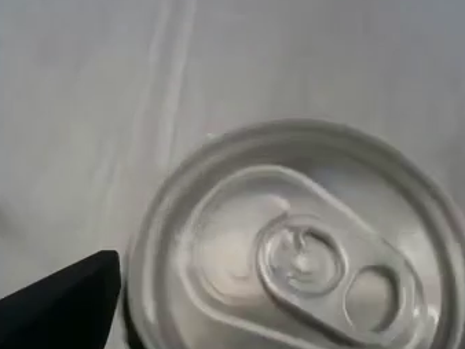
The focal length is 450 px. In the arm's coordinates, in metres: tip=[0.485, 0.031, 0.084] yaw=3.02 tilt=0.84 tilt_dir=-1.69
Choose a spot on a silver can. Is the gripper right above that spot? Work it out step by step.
Silver can: pixel (304, 282)
Spot straight below the gripper: (269, 275)
Error right in the image ≈ 0.005 m
Error up in the image ≈ -0.009 m
Image right, in the arm's axes = (cos(yaw), sin(yaw)) = (cos(3.02), sin(3.02)) = (-0.993, 0.121)
Image up, in the arm's axes = (-sin(yaw), cos(yaw)) = (-0.121, -0.993)
Move = error right · image right + error up · image up = 0.005 · (-0.993, 0.121) + (-0.009) · (-0.121, -0.993) = (-0.004, 0.010) m
Goal = tip + move = (0.485, 0.031) + (-0.004, 0.010) = (0.481, 0.041) m
Length of the move = √((-0.004)² + 0.010²) = 0.011 m
Lined up (within 0.02 m)? 0.011 < 0.02, so yes
